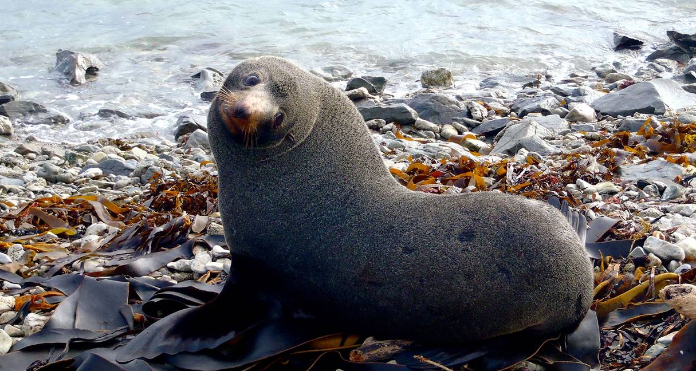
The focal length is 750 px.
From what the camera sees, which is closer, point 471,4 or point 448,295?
point 448,295

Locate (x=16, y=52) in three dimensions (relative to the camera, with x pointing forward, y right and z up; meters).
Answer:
(14.51, -6.34, 2.54)

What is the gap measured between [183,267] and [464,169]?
2.61 m

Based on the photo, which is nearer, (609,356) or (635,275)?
(609,356)

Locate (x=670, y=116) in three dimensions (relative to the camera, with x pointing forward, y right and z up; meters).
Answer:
(8.89, 3.88, 0.83)

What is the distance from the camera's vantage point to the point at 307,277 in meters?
3.58

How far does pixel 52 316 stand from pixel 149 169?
3.72 m

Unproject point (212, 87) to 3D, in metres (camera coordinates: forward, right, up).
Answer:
(12.20, -2.19, 1.59)

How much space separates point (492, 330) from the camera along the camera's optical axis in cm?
340

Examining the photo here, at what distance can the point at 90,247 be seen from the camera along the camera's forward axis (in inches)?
198

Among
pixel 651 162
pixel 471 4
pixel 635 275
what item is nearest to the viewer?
pixel 635 275

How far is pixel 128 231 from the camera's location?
5110 millimetres

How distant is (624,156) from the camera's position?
6.69m

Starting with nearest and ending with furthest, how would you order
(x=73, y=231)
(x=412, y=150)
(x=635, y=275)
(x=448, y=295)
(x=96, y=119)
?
(x=448, y=295) → (x=635, y=275) → (x=73, y=231) → (x=412, y=150) → (x=96, y=119)

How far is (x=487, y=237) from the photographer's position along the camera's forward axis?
10.9ft

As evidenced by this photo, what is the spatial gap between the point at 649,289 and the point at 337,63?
1097cm

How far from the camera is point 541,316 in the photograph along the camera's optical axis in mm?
3349

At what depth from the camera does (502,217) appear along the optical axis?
11.0 feet

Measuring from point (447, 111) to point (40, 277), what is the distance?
242 inches

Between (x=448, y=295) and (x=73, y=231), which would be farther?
(x=73, y=231)

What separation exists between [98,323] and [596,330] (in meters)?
2.49

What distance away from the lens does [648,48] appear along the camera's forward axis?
1520 cm

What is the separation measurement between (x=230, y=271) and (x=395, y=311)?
872 mm
